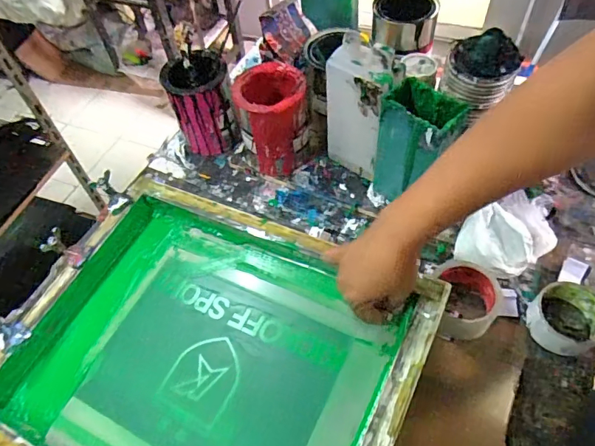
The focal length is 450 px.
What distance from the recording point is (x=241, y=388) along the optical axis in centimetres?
56.0

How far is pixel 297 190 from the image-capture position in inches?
29.08

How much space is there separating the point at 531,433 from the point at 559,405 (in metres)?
0.050

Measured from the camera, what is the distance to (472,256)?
0.623 metres

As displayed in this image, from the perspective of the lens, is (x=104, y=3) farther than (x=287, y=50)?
Yes

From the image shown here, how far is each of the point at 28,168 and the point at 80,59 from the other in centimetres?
141.7

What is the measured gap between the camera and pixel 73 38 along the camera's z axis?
2.435 m

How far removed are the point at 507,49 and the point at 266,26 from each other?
1.188 ft

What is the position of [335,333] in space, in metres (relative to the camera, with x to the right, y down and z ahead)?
(0.048, 0.140, 0.567)

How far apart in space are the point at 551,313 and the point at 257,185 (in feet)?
1.567

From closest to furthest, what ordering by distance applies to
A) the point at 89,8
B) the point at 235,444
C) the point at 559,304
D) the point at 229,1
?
the point at 235,444
the point at 559,304
the point at 89,8
the point at 229,1

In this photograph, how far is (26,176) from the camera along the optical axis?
1358 mm

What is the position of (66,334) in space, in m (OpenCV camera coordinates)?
(-0.348, 0.167, 0.671)

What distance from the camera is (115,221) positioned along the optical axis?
0.686 m

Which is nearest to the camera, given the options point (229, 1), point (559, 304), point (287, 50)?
point (559, 304)

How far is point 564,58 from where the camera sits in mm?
336

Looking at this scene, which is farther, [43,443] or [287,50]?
[287,50]

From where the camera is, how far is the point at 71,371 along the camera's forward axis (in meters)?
0.637

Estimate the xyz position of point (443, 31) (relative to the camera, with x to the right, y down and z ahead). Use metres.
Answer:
(0.698, -0.917, 2.139)

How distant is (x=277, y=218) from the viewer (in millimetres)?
720

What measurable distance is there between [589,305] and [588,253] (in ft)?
0.309

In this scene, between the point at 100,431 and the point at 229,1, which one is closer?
the point at 100,431

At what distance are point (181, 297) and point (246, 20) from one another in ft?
6.283
